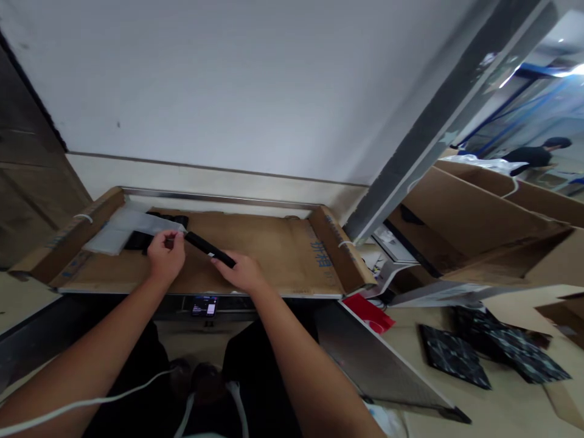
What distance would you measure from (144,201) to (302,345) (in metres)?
0.613

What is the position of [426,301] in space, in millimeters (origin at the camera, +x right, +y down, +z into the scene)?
(773, 655, 1358)

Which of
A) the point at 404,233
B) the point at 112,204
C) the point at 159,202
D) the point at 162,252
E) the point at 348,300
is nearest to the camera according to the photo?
the point at 162,252

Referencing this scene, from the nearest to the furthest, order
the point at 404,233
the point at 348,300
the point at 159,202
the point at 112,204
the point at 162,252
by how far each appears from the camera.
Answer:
the point at 162,252 → the point at 112,204 → the point at 159,202 → the point at 404,233 → the point at 348,300

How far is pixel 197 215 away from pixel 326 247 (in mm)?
409

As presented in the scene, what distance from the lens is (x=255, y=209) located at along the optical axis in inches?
26.03

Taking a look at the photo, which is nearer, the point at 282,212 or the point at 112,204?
the point at 112,204

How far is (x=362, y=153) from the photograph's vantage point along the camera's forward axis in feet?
1.840

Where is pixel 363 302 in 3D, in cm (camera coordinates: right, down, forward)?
(28.9, 47.3, 91.1)

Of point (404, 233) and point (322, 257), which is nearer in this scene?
point (322, 257)

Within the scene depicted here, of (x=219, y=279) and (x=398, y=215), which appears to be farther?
(x=398, y=215)

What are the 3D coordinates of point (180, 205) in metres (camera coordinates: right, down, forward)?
(-0.366, -0.059, 0.566)

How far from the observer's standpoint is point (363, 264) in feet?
1.477

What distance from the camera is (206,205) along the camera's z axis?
0.600 metres

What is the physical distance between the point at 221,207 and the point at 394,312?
4.290ft

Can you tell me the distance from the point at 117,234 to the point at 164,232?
14.7 cm

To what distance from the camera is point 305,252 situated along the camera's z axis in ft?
1.835

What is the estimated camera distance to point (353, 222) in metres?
0.563

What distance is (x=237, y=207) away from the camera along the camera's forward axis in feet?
2.095

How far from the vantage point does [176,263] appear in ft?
1.128

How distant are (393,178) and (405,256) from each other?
315 mm

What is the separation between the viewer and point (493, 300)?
1.537 m

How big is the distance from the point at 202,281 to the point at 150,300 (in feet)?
0.381
